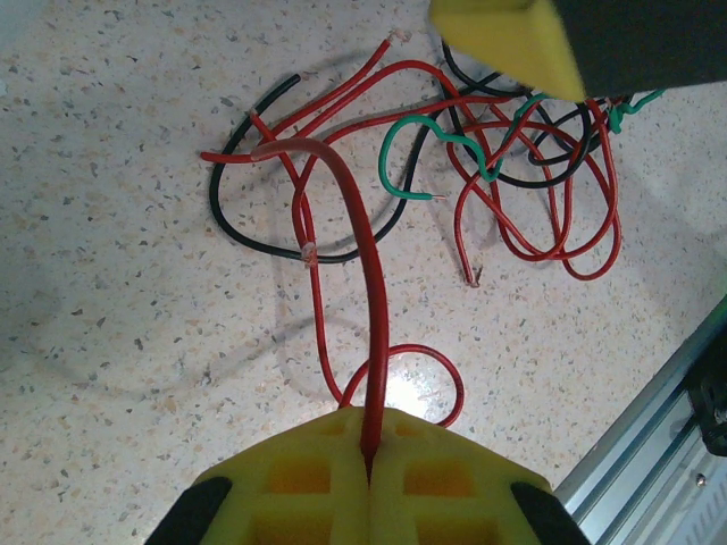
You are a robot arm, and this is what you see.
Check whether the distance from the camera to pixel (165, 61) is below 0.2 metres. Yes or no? yes
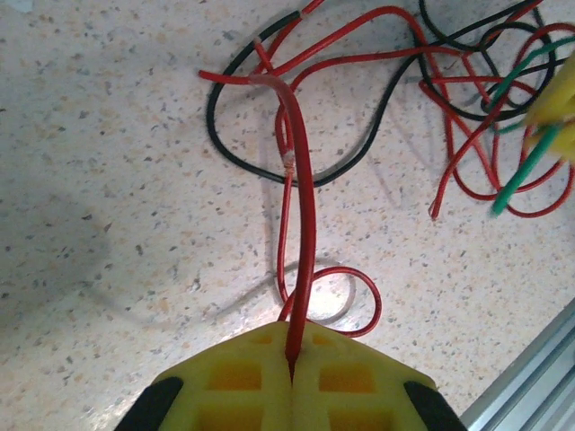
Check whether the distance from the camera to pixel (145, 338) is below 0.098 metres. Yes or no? no
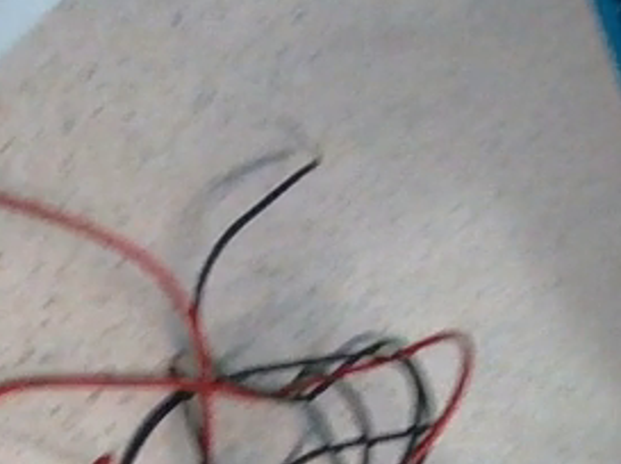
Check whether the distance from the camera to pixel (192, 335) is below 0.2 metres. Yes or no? no
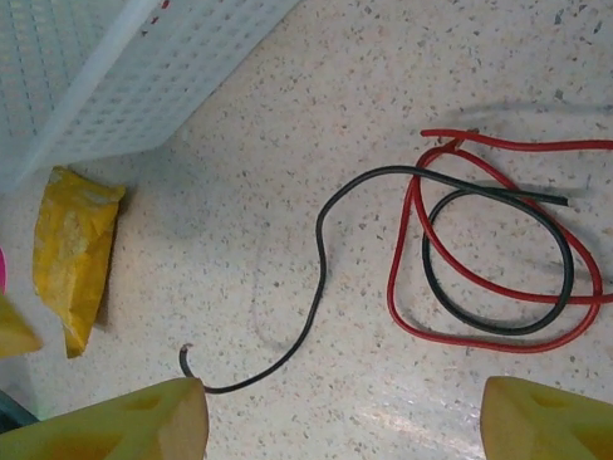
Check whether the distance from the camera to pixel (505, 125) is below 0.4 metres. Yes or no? yes
